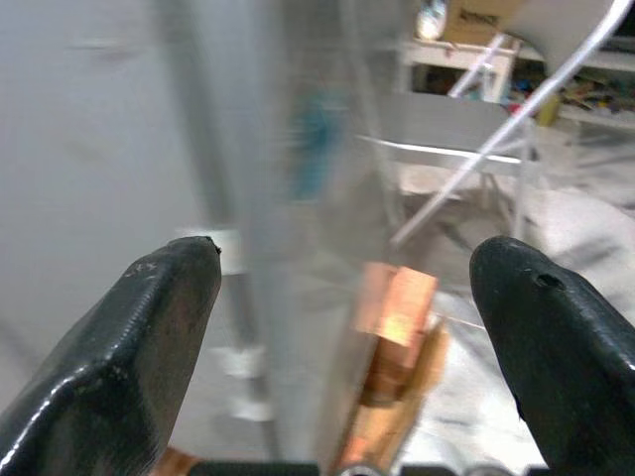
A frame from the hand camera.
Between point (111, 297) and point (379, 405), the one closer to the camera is point (111, 297).
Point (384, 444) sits 78.3 cm from the camera.
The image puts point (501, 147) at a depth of 89.2 cm.
